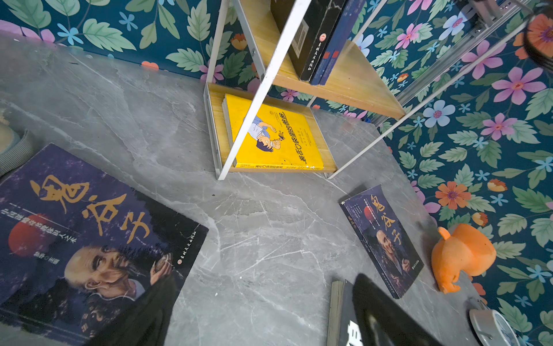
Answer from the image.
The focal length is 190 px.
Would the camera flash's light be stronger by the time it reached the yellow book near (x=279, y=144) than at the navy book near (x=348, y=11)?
no
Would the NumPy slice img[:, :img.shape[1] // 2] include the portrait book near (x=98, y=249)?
yes
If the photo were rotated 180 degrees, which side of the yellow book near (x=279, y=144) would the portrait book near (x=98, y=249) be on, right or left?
right
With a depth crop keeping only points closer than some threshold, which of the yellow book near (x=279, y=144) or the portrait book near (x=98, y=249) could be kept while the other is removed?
the portrait book
